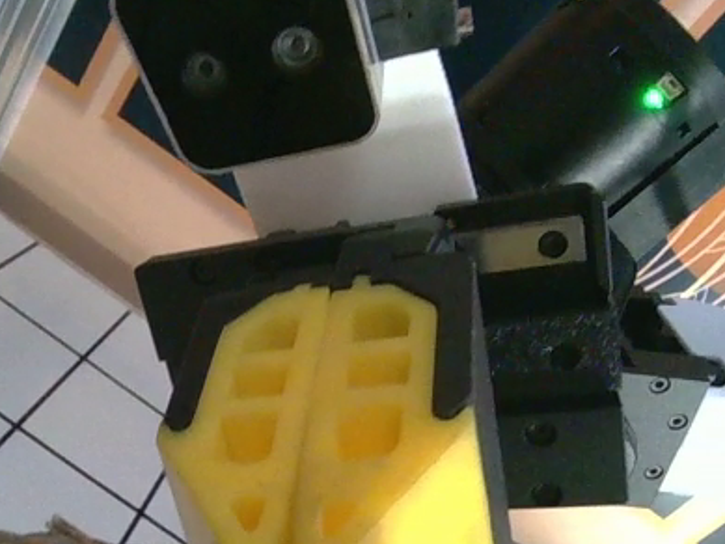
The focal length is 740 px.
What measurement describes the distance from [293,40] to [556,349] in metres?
0.08

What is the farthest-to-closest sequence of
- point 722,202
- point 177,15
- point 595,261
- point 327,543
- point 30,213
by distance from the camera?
point 30,213 > point 722,202 > point 595,261 > point 177,15 > point 327,543

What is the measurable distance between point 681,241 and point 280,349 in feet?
1.96

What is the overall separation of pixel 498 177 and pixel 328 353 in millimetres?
114

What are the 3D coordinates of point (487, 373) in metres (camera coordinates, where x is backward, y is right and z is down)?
(-0.128, 0.021, 0.017)

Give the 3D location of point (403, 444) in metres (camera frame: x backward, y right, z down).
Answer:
(-0.103, 0.006, 0.024)

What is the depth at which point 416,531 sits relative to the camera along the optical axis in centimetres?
9.8

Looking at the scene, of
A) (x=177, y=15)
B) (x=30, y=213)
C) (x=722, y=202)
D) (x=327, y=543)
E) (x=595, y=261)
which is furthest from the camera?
(x=30, y=213)

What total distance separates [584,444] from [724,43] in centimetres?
53.4

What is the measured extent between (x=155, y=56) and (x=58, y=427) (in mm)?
409

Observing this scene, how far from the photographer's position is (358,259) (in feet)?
0.46

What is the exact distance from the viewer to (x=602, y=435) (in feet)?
0.52

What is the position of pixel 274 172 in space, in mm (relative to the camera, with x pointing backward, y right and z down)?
(-170, -20, -23)

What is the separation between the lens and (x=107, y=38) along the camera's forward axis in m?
0.64

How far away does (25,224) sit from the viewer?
2.222ft

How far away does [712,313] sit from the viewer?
0.936ft

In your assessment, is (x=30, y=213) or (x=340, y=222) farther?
(x=30, y=213)

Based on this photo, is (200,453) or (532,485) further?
(532,485)

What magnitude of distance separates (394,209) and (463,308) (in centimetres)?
5.5

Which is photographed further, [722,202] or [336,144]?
[722,202]

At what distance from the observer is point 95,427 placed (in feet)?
1.65

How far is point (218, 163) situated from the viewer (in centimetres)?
15.1

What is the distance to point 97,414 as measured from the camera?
51.2 centimetres
